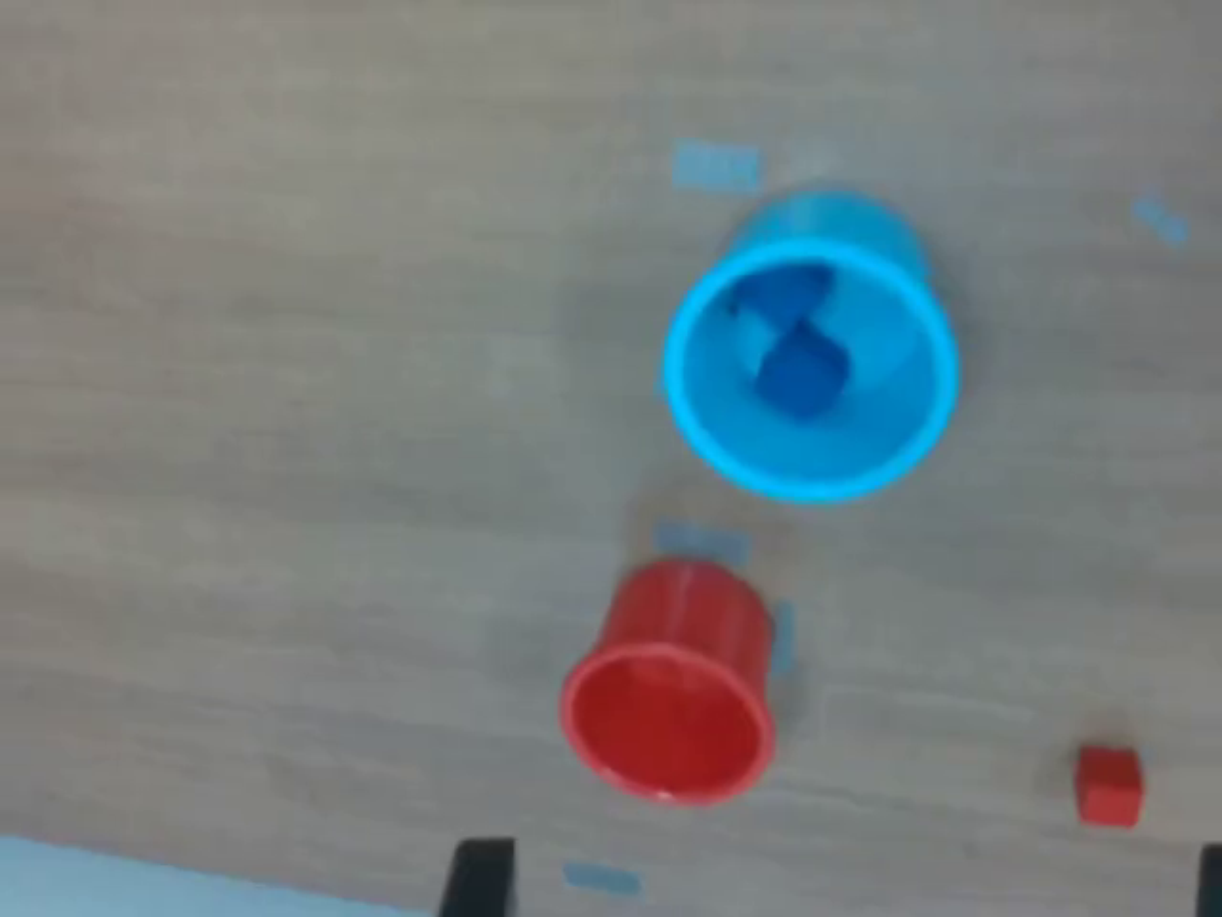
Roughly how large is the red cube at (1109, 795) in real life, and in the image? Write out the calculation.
Real span ≈ 3.5 cm
Opposite edges: (1109, 747), (1109, 826)
Span in the image = 826 − 747 = 79 px
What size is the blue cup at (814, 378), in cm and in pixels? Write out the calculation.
Real span ≈ 10.8 cm
Opposite edges: (756, 215), (856, 496)
Span in the image = √((856 − 756)² + (496 − 215)²) = 298 px
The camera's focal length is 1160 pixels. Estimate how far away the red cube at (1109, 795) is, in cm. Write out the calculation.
Depth = focal length × real span / span in the image = 1160 × 3.5 / 79 = 51.4 cm
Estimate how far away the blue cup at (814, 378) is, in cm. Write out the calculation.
Depth = focal length × real span / span in the image = 1160 × 10.8 / 298 = 42.0 cm
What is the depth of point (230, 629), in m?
0.645
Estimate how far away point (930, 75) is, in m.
0.410
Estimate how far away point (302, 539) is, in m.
0.597
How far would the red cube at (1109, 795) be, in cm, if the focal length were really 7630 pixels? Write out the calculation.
Depth = focal length × real span / span in the image = 7630 × 3.5 / 79 = 338.0 cm
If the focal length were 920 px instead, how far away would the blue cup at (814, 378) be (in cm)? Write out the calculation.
Depth = focal length × real span / span in the image = 920 × 10.8 / 298 = 33.3 cm
